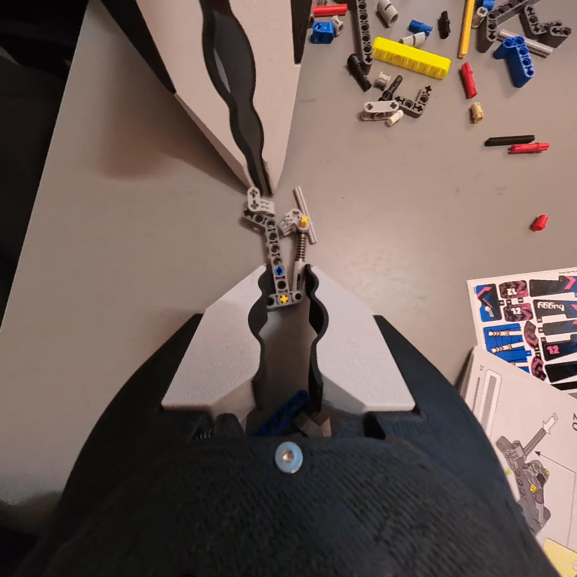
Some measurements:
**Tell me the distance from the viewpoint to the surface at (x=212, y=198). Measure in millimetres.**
Around 163 mm.

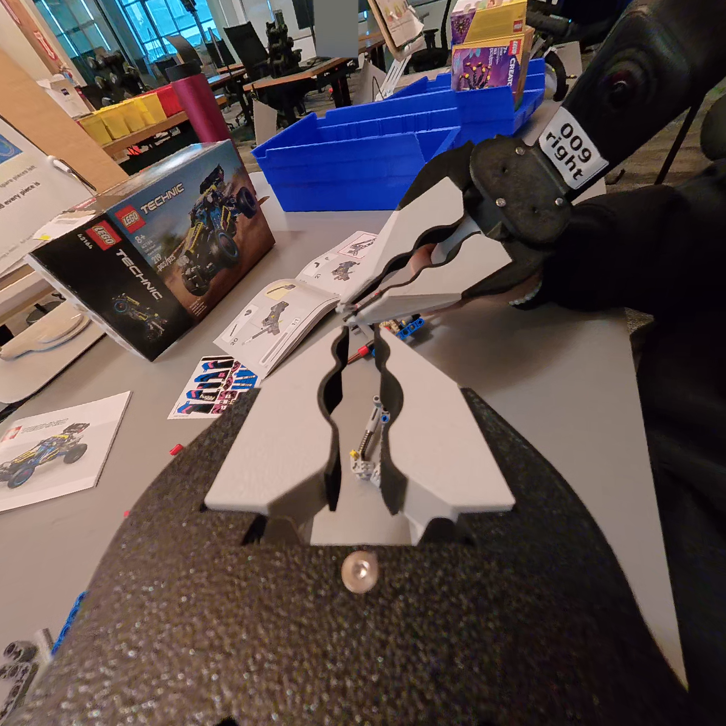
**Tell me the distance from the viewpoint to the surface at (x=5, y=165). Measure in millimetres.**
Around 317 mm.

